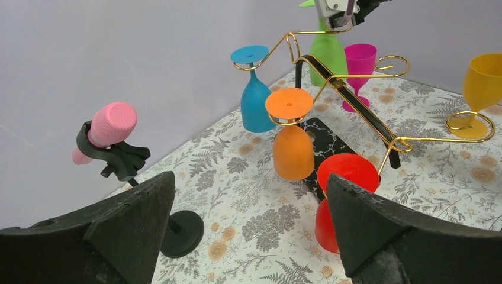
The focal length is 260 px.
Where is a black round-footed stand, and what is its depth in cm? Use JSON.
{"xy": [183, 235], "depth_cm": 55.9}
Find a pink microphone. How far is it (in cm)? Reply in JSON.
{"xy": [115, 119], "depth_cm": 28.9}
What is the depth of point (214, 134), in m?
0.804
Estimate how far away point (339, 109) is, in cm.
74.4
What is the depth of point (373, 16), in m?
0.809
